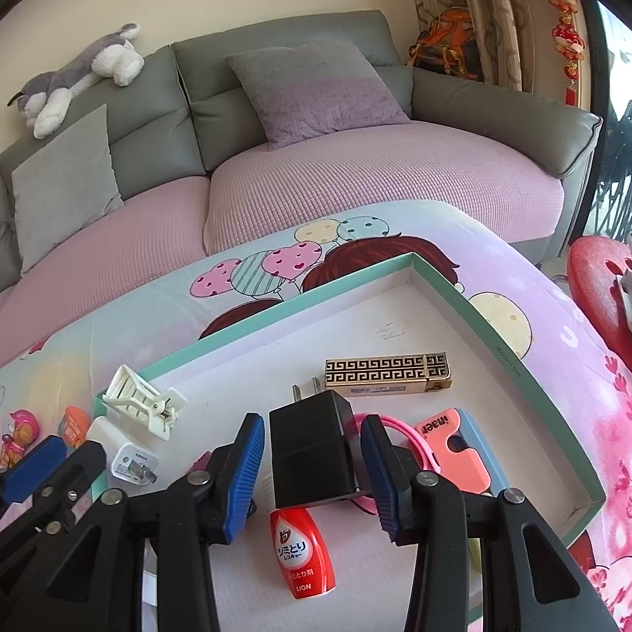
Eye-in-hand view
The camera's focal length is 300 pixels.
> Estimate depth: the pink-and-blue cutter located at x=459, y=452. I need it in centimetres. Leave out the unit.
13.9
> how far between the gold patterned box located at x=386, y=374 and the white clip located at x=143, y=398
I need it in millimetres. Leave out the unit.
161
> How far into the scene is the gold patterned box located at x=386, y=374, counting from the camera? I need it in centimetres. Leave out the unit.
18.3
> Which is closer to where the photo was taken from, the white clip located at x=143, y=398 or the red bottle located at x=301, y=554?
red bottle
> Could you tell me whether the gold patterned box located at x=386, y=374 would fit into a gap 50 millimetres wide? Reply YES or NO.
YES
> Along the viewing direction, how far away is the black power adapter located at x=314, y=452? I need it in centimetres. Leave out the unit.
12.4
